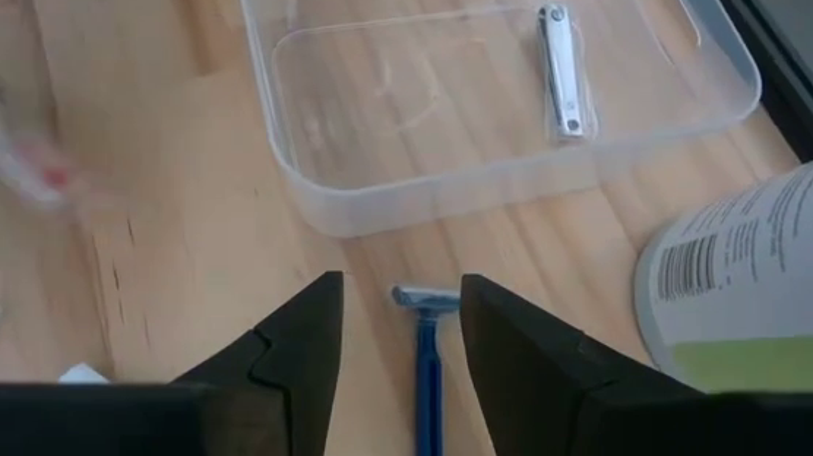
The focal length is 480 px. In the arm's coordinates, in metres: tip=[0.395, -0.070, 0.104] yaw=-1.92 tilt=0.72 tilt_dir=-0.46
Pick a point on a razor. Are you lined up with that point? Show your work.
Razor: at (426, 360)
Spot straight below the gripper: (367, 337)
Error right in the picture: about 0.027 m
Error up in the picture: about -0.009 m
Picture right, in the arm's axes = (cos(yaw), sin(yaw)) = (cos(-1.92), sin(-1.92)) = (-0.342, -0.940)
Picture up, in the arm's axes = (-sin(yaw), cos(yaw)) = (0.940, -0.342)
Move = error right * picture right + error up * picture up = 0.027 * (-0.342, -0.940) + (-0.009) * (0.940, -0.342) = (-0.018, -0.022) m
Goal = tip + move = (0.395, -0.070) + (-0.018, -0.022) = (0.377, -0.092) m
Distance to move = sqrt((-0.018)^2 + (-0.022)^2) = 0.028 m
Lined up (within 0.02 m)? 0.028 >= 0.02, so no
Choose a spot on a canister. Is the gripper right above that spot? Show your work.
Canister: at (752, 279)
Spot straight below the gripper: (367, 337)
Error right in the picture: about 0.129 m
Error up in the picture: about 0.014 m
Picture right, in the arm's axes = (cos(yaw), sin(yaw)) = (cos(-1.92), sin(-1.92)) = (-0.342, -0.940)
Picture up, in the arm's axes = (-sin(yaw), cos(yaw)) = (0.940, -0.342)
Move = error right * picture right + error up * picture up = 0.129 * (-0.342, -0.940) + 0.014 * (0.940, -0.342) = (-0.031, -0.126) m
Goal = tip + move = (0.395, -0.070) + (-0.031, -0.126) = (0.364, -0.196) m
Distance to move = sqrt((-0.031)^2 + (-0.126)^2) = 0.130 m
Lined up (within 0.02 m)? 0.130 >= 0.02, so no
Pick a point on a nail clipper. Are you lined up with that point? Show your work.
Nail clipper: at (557, 69)
Spot straight below the gripper: (367, 337)
Error right in the picture: about 0.107 m
Error up in the picture: about 0.145 m
Picture right, in the arm's axes = (cos(yaw), sin(yaw)) = (cos(-1.92), sin(-1.92)) = (-0.342, -0.940)
Picture up, in the arm's axes = (-sin(yaw), cos(yaw)) = (0.940, -0.342)
Move = error right * picture right + error up * picture up = 0.107 * (-0.342, -0.940) + 0.145 * (0.940, -0.342) = (0.100, -0.150) m
Goal = tip + move = (0.395, -0.070) + (0.100, -0.150) = (0.495, -0.220) m
Distance to move = sqrt(0.100^2 + (-0.150)^2) = 0.180 m
Lined up (within 0.02 m)? 0.180 >= 0.02, so no
